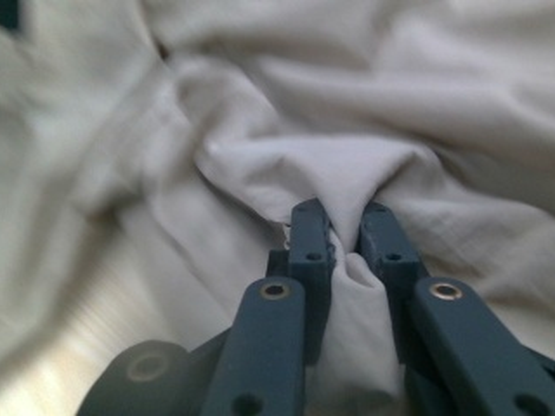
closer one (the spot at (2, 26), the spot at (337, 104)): the spot at (337, 104)
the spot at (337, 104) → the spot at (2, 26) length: 7.0 in
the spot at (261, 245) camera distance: 6.5 in
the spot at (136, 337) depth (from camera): 6.1 in
